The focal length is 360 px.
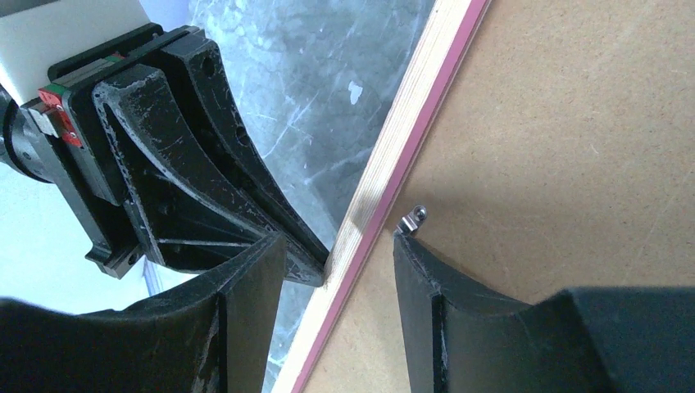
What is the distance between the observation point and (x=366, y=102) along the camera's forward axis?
0.184 metres

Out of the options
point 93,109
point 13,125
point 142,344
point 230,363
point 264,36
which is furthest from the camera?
point 264,36

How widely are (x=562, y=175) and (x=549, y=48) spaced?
3.9cm

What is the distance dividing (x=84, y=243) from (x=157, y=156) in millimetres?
537

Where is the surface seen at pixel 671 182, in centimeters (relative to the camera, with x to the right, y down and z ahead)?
(8.0, -0.3, 8.9)

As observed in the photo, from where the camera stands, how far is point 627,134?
95 mm

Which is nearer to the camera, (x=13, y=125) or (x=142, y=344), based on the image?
(x=142, y=344)

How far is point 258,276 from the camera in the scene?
10.7 centimetres

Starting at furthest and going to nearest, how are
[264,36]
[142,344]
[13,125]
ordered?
[264,36] → [13,125] → [142,344]

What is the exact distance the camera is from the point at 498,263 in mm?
123

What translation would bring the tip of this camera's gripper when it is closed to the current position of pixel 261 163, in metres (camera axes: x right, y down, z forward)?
(-0.038, -0.034, 0.019)

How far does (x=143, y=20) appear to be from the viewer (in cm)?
14.0

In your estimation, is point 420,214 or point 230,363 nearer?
point 230,363

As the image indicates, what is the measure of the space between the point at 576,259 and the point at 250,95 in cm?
25.7

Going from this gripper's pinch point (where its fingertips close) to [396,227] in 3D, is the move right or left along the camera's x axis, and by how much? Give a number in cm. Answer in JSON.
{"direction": "right", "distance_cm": 2.4}

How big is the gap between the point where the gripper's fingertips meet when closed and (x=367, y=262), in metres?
0.030

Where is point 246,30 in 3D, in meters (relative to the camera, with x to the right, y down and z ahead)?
(-0.088, -0.135, 0.290)

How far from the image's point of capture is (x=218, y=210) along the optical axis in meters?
0.145

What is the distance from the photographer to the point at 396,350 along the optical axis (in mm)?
160

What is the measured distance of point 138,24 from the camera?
0.452 ft

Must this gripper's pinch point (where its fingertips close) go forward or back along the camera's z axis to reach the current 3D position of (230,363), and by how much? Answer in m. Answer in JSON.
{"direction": "back", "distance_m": 0.066}

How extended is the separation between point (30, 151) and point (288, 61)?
5.91 inches

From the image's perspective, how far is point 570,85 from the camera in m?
0.105

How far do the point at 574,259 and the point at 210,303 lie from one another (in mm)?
101

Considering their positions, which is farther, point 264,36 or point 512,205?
point 264,36

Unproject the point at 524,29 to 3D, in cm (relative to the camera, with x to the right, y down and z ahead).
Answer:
(5.5, -5.3, 11.4)

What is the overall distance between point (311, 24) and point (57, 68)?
14.3cm
